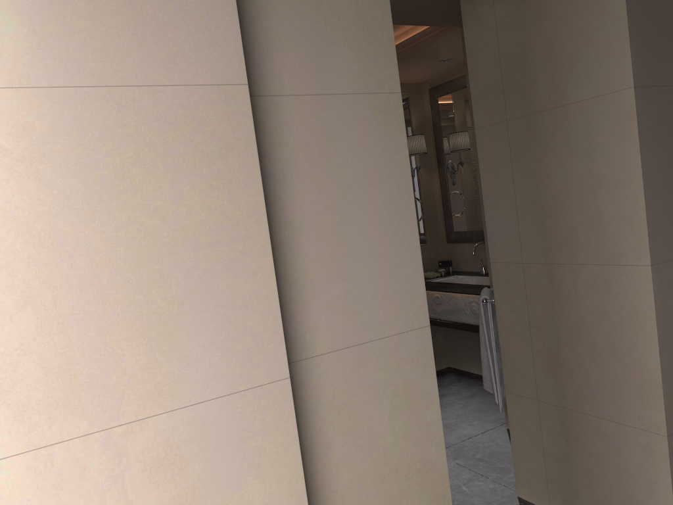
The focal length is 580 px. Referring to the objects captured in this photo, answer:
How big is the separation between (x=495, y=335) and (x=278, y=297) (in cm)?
206

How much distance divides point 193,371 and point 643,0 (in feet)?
6.54

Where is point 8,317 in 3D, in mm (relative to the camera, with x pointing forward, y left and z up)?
(1012, 570, -114)

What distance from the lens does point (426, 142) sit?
5054 mm

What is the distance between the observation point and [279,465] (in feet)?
4.13

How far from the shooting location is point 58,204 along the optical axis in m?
1.05

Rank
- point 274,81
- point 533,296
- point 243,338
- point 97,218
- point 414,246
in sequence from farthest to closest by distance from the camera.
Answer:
point 533,296
point 414,246
point 274,81
point 243,338
point 97,218

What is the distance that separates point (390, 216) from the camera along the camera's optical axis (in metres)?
1.54

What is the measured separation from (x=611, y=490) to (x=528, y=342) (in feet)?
2.21

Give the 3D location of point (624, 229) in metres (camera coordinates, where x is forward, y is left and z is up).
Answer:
(2.15, -1.06, 0.08)

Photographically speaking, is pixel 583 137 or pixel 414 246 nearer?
pixel 414 246

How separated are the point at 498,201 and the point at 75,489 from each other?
6.98 ft

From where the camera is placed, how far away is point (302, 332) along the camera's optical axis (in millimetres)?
1411

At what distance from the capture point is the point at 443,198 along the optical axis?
4955 mm

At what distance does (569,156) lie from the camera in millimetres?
2310

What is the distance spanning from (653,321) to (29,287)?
6.60 feet

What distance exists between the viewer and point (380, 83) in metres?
1.52

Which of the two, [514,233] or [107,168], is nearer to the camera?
[107,168]

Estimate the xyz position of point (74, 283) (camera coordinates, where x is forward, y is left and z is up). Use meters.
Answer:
(1.06, 0.48, -0.06)

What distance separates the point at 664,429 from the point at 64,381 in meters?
2.05

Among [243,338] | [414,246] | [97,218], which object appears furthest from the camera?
[414,246]

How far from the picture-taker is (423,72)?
4.64m

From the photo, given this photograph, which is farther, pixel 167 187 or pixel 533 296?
pixel 533 296
